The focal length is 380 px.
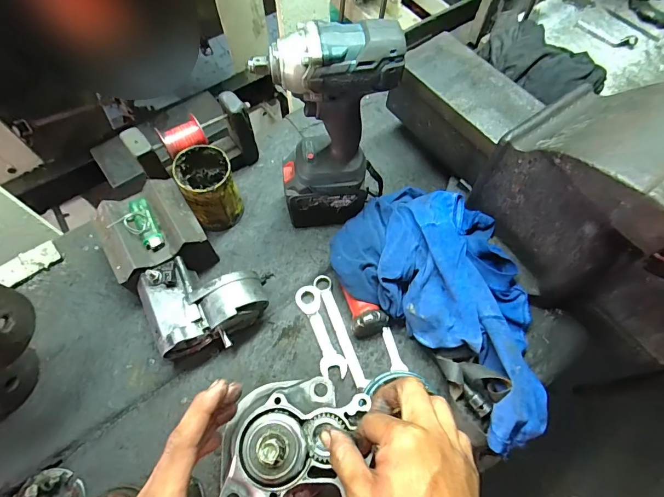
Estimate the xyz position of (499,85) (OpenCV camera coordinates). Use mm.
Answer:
(230, -224, 523)

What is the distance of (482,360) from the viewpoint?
49.5cm

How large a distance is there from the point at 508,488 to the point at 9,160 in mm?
1582

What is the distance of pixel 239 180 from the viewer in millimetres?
634

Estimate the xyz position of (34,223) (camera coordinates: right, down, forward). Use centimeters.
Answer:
(-53.6, -4.5, 68.6)

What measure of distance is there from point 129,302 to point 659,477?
63.00 inches

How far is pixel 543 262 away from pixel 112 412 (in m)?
0.587

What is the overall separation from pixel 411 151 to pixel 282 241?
27.8 cm

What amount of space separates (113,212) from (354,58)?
369 mm

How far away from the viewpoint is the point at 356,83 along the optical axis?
0.372 meters

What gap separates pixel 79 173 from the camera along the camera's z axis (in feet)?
3.358

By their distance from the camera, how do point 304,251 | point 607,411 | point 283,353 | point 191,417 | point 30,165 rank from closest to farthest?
point 191,417, point 283,353, point 304,251, point 30,165, point 607,411

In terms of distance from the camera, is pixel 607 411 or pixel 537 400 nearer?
pixel 537 400

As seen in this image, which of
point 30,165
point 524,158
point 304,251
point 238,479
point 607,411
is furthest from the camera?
point 607,411

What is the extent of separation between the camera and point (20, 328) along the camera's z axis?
14.13 inches

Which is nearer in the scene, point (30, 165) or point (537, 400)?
point (537, 400)

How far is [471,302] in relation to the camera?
0.480 metres

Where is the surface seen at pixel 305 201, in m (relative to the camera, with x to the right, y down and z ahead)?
(-0.036, -0.066, 0.529)

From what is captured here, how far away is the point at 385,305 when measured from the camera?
0.490 metres

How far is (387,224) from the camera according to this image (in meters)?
0.524

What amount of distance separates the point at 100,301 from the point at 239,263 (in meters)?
0.202

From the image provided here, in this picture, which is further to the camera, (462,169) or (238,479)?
(462,169)

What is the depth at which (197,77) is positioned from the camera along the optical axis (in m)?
1.249
